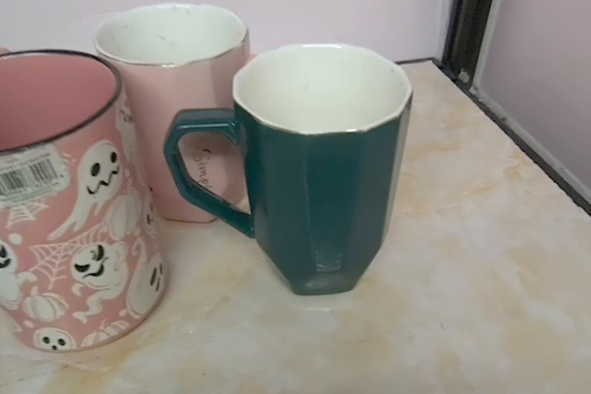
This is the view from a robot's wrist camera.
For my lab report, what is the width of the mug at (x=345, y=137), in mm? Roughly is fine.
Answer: 101 mm
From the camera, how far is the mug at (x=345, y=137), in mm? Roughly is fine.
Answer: 210 mm
